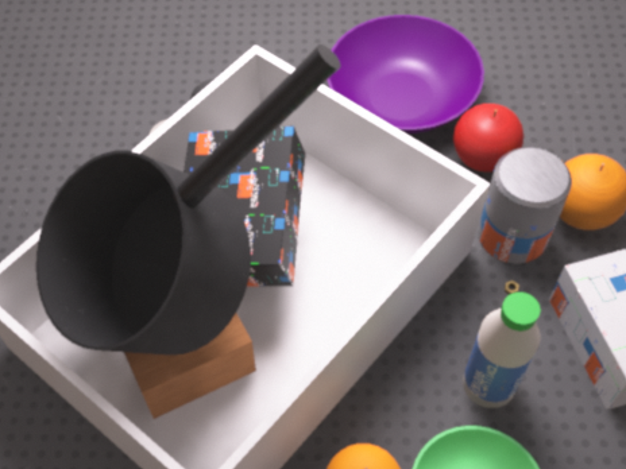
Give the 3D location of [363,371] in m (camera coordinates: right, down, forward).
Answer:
(0.050, 0.136, 0.842)

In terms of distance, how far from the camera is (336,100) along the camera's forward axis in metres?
0.888

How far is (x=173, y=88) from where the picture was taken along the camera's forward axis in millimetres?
1063

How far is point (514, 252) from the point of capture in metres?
0.896

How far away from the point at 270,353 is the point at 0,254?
328mm

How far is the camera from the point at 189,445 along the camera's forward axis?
0.802m

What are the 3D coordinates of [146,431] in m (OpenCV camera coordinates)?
(-0.162, 0.192, 0.809)

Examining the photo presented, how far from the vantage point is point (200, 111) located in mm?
900

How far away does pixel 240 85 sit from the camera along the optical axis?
3.078ft

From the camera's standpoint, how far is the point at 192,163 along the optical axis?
2.800 feet

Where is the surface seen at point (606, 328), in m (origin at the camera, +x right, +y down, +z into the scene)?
(0.271, 0.087, 0.799)

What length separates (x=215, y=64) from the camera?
3.561 ft

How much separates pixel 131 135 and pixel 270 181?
0.274 m

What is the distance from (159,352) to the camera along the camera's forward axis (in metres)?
0.731
